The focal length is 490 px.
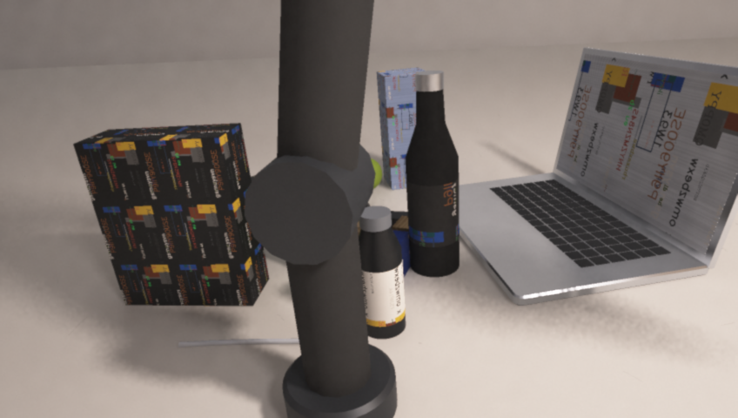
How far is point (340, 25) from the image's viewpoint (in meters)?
0.262

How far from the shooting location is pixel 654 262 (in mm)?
547

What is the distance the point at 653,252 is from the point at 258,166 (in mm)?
747

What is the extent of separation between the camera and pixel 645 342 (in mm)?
446

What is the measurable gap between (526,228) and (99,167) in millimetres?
511

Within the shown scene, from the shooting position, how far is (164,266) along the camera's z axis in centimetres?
54.3

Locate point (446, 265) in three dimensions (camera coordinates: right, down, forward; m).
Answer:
(0.091, 0.066, 0.572)

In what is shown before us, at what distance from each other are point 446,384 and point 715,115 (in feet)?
1.357

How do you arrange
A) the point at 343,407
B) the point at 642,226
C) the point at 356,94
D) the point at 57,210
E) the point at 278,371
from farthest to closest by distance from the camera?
the point at 57,210, the point at 642,226, the point at 278,371, the point at 343,407, the point at 356,94

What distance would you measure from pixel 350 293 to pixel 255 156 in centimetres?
83.3

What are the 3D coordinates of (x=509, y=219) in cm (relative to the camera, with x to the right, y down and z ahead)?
(19.4, 1.5, 67.7)

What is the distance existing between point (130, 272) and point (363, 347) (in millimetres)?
326

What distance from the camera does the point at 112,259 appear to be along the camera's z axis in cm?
54.8

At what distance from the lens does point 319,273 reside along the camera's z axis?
1.063ft

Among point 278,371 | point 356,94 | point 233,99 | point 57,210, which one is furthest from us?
point 233,99

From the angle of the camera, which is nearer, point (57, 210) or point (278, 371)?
point (278, 371)

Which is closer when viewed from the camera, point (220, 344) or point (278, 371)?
point (278, 371)

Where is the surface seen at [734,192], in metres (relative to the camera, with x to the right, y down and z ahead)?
(0.377, -0.017, 0.505)

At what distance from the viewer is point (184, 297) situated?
1.826 ft

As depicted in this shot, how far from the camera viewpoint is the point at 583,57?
0.762 m

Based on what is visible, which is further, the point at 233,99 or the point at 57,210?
the point at 233,99

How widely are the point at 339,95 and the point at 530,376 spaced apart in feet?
0.965

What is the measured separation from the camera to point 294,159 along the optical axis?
0.943 ft
